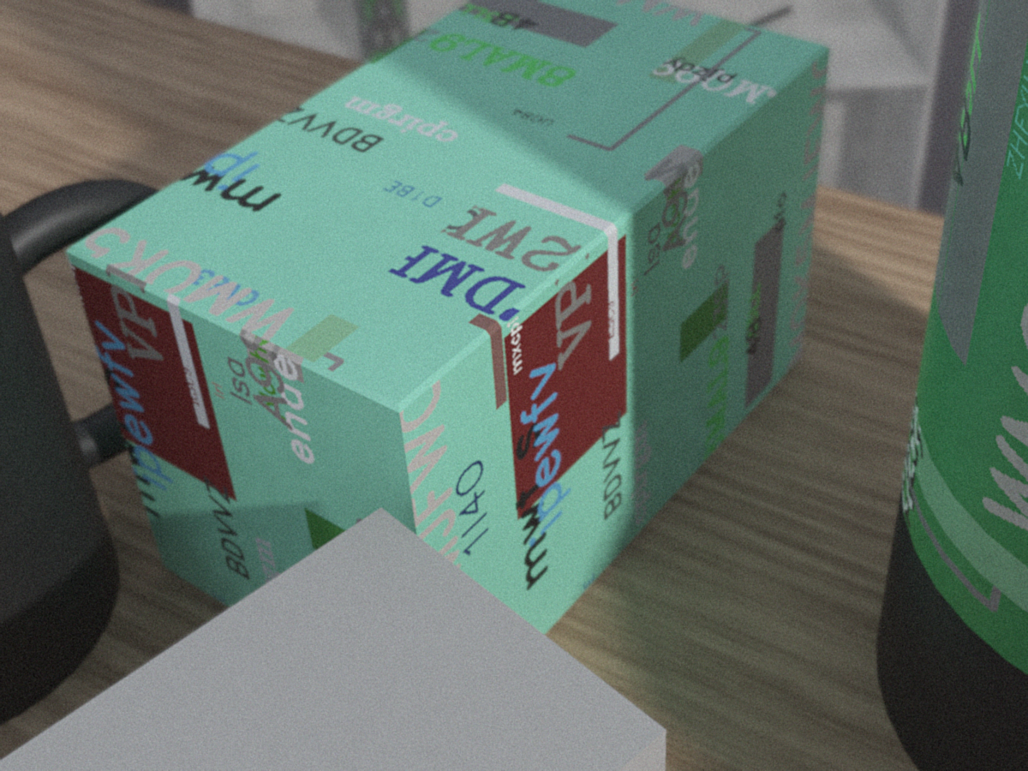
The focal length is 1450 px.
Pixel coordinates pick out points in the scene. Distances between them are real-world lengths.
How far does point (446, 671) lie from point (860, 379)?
156 mm

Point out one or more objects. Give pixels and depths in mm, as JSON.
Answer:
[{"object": "box", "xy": [469, 295], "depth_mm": 215}]

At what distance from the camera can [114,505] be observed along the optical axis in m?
0.293

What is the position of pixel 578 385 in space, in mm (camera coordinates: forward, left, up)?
(236, -11, 0)

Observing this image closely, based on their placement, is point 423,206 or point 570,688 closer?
point 570,688

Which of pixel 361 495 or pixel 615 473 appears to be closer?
pixel 361 495

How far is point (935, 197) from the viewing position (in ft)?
5.695

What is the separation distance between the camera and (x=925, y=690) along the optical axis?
22.5cm

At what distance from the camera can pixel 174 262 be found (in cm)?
22.5

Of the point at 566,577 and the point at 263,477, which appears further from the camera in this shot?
the point at 566,577

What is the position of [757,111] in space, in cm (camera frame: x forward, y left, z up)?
(25.3, -4.3, 4.8)

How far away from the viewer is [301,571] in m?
0.198

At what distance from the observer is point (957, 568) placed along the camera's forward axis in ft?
0.673

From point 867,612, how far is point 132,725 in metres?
0.138

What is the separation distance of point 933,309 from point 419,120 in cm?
9.8

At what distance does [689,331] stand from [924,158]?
1.634m

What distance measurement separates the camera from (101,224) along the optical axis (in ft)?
0.827

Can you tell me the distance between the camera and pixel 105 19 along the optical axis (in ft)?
1.528
